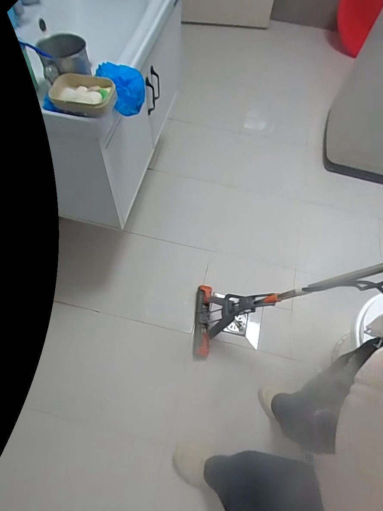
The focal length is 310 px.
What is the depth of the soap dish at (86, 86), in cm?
65.2
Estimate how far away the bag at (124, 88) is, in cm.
69.7
